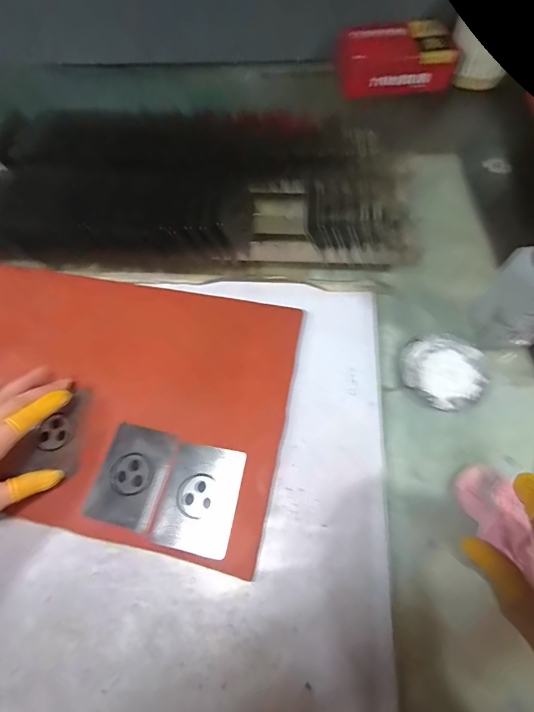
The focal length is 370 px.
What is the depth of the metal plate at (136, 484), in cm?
34.3
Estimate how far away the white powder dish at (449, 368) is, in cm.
38.0
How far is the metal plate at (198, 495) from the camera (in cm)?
33.1
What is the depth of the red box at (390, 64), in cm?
57.7
